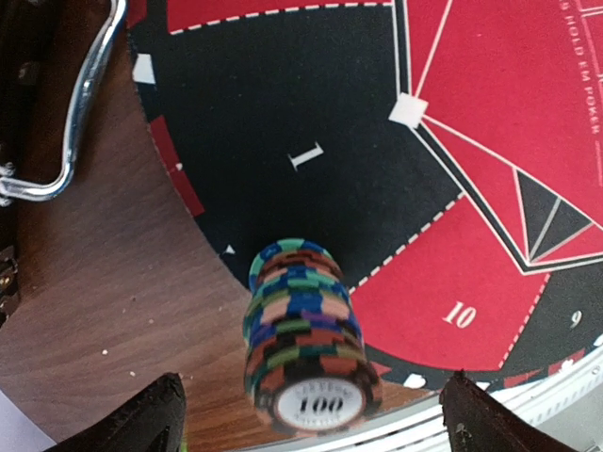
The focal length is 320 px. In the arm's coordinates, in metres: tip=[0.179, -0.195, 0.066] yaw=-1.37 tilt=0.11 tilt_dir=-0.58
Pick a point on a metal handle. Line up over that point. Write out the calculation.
Metal handle: at (89, 87)
Where the gripper would land: (313, 396)
Offset right in the image ≈ -0.087 m
Offset up in the image ≈ 0.104 m
Image right, in the arm's axes = (cos(yaw), sin(yaw)) = (cos(-1.37), sin(-1.37)) = (0.199, -0.980)
Image up, in the arm's axes = (-sin(yaw), cos(yaw)) = (0.980, 0.199)
Move = offset right × image right + offset up × image up = -0.087 × (0.199, -0.980) + 0.104 × (0.980, 0.199) = (0.085, 0.106) m
Target = tip + move = (0.179, -0.195) + (0.085, 0.106) = (0.264, -0.089) m
Length of the move = √(0.085² + 0.106²) = 0.136 m
Lined up already (within 0.02 m)? 0.136 ≥ 0.02, so no
